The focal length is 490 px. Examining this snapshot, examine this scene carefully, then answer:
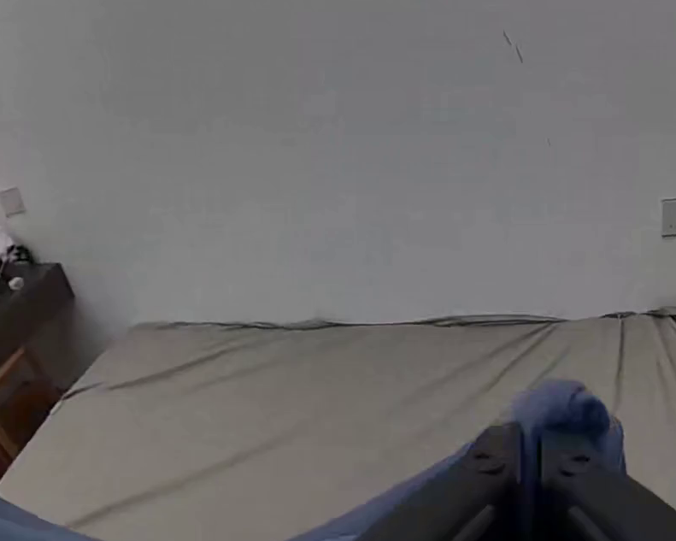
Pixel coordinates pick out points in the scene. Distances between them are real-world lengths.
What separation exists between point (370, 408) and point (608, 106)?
800mm

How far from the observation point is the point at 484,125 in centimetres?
93.4

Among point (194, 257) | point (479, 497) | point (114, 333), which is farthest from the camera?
point (114, 333)

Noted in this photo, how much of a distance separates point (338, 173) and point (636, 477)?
0.87m

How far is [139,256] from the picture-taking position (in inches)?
58.91

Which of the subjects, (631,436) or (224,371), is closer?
(631,436)

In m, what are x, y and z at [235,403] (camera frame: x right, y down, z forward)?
(-0.258, 0.310, 1.152)

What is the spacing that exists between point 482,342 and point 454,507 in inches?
42.47

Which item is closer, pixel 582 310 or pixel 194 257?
pixel 582 310

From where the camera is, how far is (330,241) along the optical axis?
1.21 metres

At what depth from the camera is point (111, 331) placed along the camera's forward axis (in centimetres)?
175.9

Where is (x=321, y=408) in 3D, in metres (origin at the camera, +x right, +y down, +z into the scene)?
(-0.048, 0.299, 1.063)

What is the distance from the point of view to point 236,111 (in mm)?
1127

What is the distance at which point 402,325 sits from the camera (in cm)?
125.5

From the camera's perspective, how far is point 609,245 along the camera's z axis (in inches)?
37.85

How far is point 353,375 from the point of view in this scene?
3.712 feet

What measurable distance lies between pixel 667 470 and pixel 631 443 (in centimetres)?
8.8

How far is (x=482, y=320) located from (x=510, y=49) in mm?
656

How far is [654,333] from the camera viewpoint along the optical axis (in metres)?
0.93

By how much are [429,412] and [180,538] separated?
0.56m

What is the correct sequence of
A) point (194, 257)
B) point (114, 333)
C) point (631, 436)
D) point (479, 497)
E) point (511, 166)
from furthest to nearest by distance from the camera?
point (114, 333) > point (194, 257) > point (511, 166) > point (631, 436) > point (479, 497)

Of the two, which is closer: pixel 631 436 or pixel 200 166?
pixel 631 436

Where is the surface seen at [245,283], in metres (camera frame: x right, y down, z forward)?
(-0.262, 0.037, 1.383)
